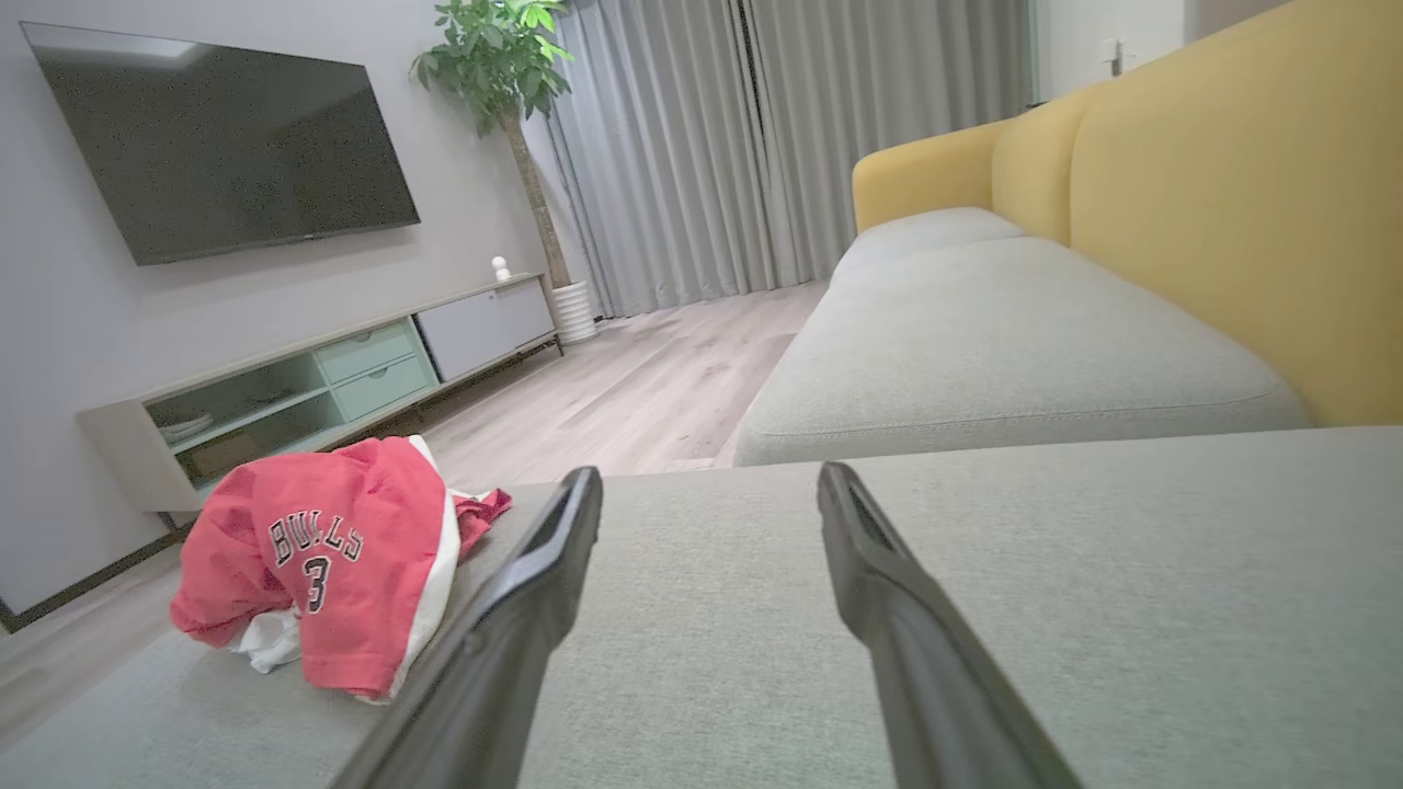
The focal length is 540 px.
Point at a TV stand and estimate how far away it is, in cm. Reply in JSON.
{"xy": [329, 384], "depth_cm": 193.9}
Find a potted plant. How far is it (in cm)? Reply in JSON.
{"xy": [498, 67], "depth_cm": 280.8}
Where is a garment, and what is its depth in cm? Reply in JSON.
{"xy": [329, 558], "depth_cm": 31.3}
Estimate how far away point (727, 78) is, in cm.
324.2
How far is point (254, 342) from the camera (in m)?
1.987
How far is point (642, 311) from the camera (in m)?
4.040
